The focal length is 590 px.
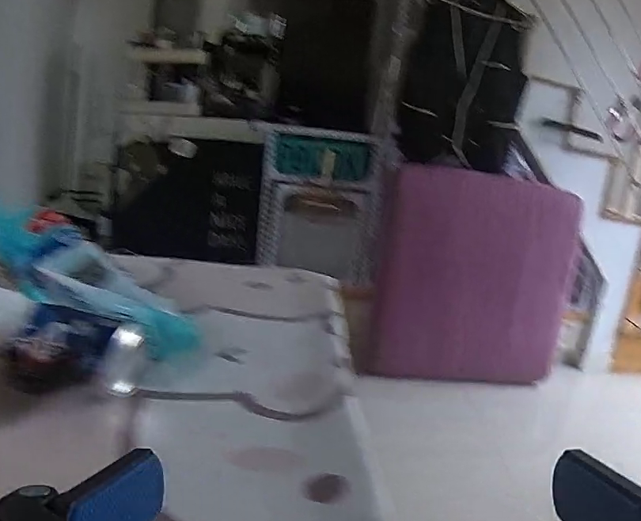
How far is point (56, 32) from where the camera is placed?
220.2cm

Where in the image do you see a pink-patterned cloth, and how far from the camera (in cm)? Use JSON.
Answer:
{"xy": [241, 453], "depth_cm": 35.2}

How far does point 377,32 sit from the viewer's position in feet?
7.823

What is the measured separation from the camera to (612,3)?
6.407 feet

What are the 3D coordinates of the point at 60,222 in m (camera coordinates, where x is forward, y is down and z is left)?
(0.495, -0.038, 0.234)

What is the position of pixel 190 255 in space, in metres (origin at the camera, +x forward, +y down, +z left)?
(2.258, -0.024, 0.505)

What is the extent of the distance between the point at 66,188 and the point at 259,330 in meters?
2.274

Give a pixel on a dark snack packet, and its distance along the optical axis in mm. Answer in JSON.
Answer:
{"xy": [51, 350], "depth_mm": 365}

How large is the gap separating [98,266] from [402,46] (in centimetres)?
176.2

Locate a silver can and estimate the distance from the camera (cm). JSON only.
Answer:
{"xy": [127, 362], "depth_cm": 38.2}

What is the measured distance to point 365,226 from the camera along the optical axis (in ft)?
7.078

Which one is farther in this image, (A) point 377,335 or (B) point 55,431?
(A) point 377,335

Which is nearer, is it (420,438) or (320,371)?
(320,371)

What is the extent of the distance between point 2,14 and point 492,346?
7.385 ft

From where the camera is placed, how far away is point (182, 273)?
26.87 inches

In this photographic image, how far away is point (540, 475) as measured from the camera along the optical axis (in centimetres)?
159.1

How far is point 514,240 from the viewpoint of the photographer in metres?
1.994

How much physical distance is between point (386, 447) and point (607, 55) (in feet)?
5.505

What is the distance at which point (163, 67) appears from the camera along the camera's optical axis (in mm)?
2160

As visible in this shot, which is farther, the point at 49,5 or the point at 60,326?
the point at 49,5
